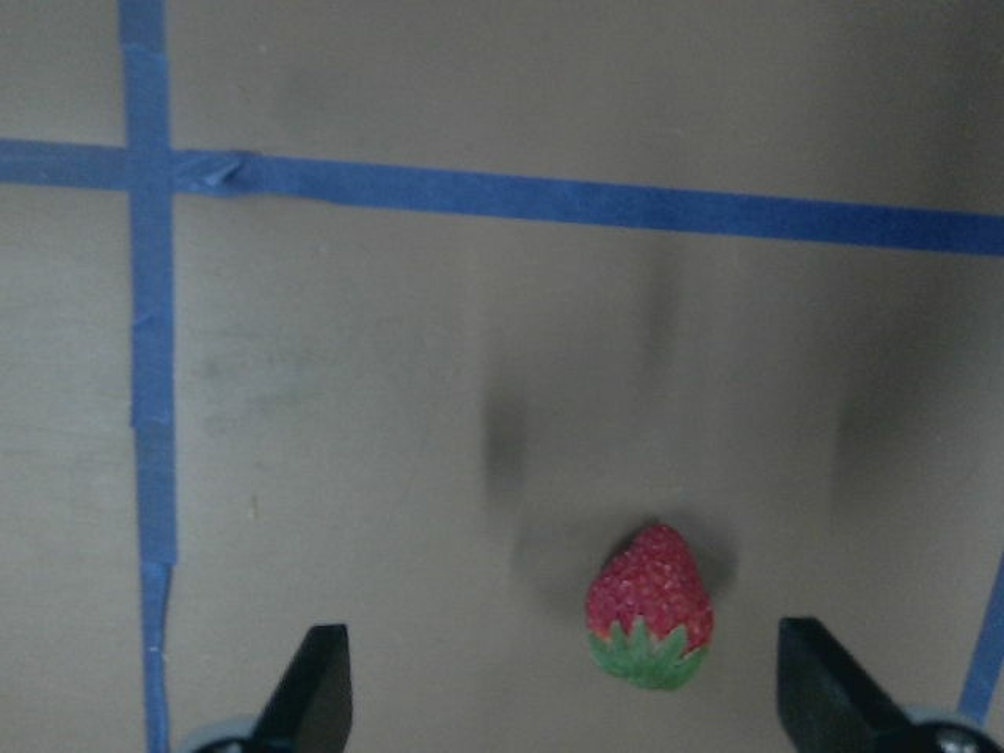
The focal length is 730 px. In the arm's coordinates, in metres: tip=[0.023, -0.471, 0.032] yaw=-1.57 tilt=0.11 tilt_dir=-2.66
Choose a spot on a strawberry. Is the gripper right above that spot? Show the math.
Strawberry: pixel (650, 620)
Where the gripper would land: (542, 560)
Gap right in the picture ~ 0.024 m
Gap up in the picture ~ -0.005 m
Picture right, in the arm's axes = (cos(yaw), sin(yaw)) = (cos(-1.57), sin(-1.57)) = (0.001, -1.000)
Picture up, in the arm's axes = (-sin(yaw), cos(yaw)) = (1.000, 0.001)
Move = gap right * picture right + gap up * picture up = 0.024 * (0.001, -1.000) + (-0.005) * (1.000, 0.001) = (-0.005, -0.024) m
Goal = tip + move = (0.023, -0.471) + (-0.005, -0.024) = (0.018, -0.495) m
Distance to move = sqrt((-0.005)**2 + (-0.024)**2) = 0.025 m
Lined up (within 0.02 m)? 0.025 >= 0.02, so no
